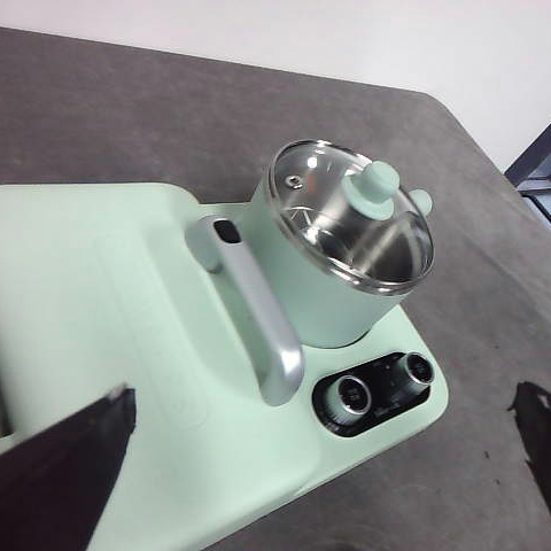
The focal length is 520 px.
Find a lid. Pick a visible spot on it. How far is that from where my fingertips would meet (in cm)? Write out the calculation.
Where the fingertips would meet: pixel (329, 401), depth ≈ 12.3 cm
Lid: pixel (341, 206), depth ≈ 42.3 cm
Forward = object depth - fingertip depth = 42.3 - 12.3 = 30.0 cm
Right of the fingertips ≈ 1.2 cm
Down from the fingertips ≈ -8.7 cm
Distance = √(forward² + right² + down²) = √(30.0² + 1.2² + (-8.7)²) = 31.3 cm
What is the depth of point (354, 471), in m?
0.450
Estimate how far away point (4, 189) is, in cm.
34.2
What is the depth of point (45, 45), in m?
0.586
